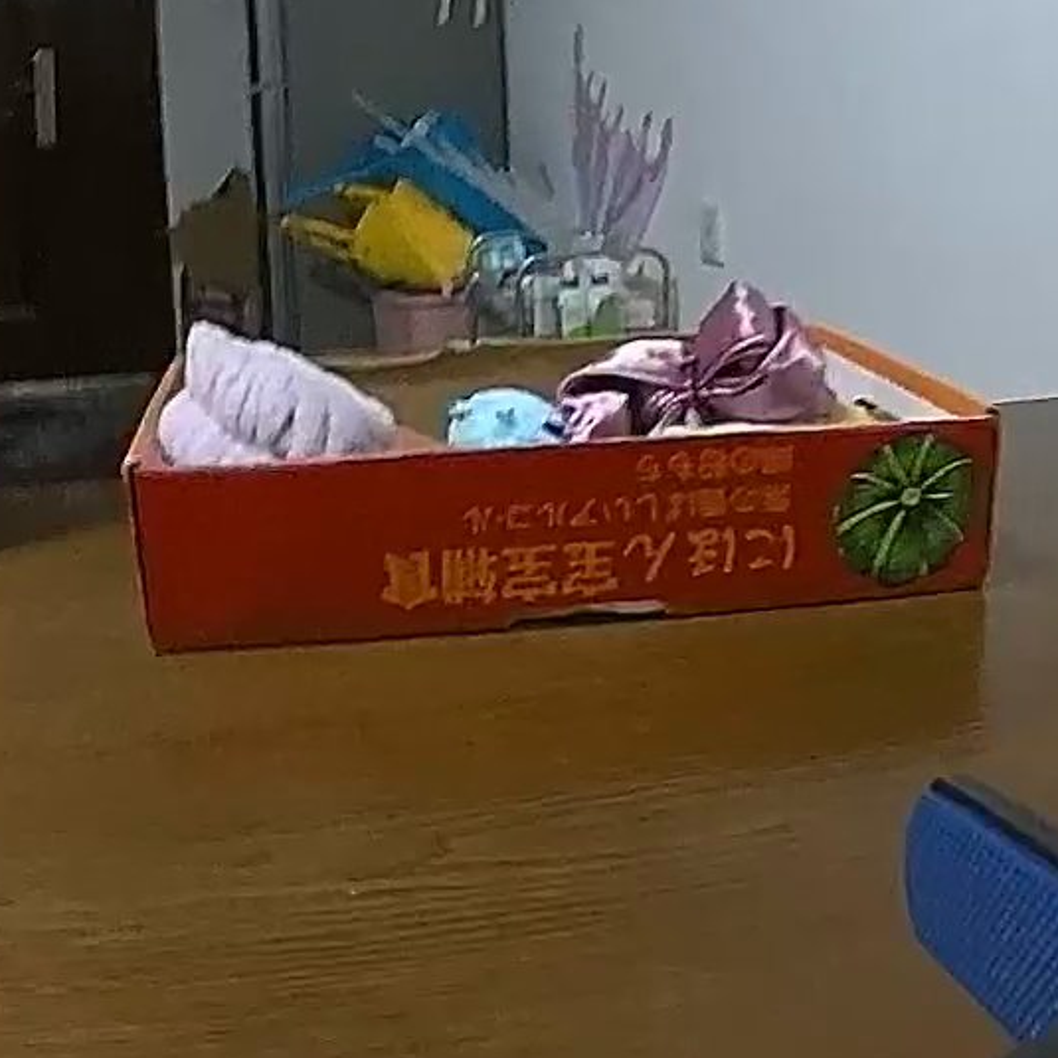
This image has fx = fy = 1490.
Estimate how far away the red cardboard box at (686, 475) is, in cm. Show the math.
Physical span ≈ 32.5 cm
Endpoints: (131, 511), (996, 455)
Apparent span = √((996 − 131)² + (511 − 455)²) = 867 px
Depth = focal length × physical span / apparent span = 1490 × 32.5 / 867 = 55.9 cm
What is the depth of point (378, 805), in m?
0.413
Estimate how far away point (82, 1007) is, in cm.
31.5
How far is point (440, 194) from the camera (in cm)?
284.4
